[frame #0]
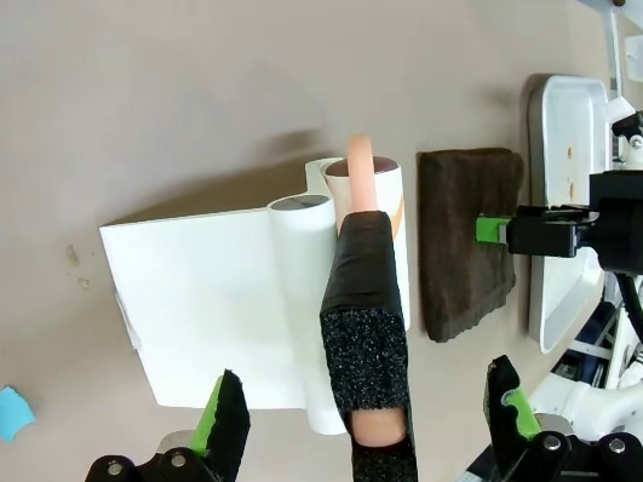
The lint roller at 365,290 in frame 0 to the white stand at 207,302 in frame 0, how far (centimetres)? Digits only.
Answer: 10.2
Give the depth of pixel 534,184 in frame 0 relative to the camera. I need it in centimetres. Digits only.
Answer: 46.2
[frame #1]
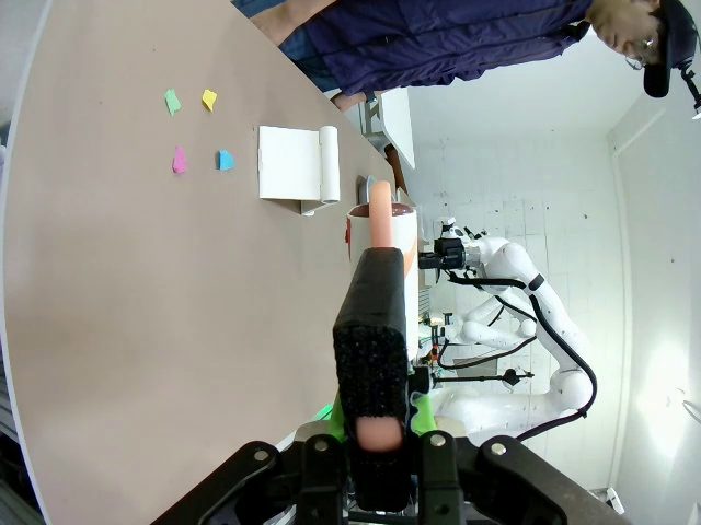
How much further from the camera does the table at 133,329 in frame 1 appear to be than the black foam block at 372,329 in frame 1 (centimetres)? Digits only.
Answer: 21.0
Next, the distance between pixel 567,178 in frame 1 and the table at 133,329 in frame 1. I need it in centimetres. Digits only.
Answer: 420.2
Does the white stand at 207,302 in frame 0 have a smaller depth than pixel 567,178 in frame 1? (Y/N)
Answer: Y
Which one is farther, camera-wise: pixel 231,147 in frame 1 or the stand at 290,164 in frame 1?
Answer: stand at 290,164 in frame 1
